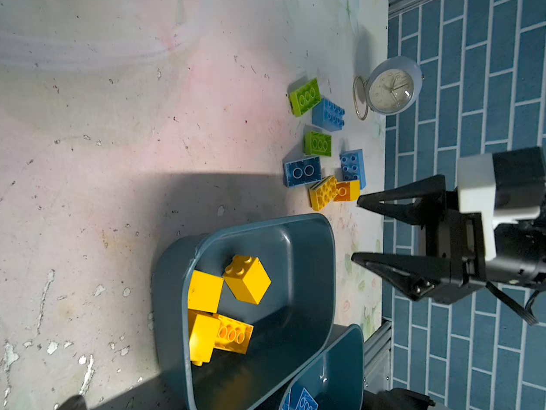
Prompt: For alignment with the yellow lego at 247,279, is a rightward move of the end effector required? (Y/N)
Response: Y.

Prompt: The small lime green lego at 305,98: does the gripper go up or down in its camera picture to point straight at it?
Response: up

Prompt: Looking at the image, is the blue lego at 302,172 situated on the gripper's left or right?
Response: right

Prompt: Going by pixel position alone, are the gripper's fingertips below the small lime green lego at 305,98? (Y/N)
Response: Y.

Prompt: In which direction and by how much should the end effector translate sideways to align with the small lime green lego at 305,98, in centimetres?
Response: right by 11.1

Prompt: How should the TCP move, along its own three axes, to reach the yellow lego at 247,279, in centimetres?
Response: right by 2.1, then down by 9.0, then forward by 19.5

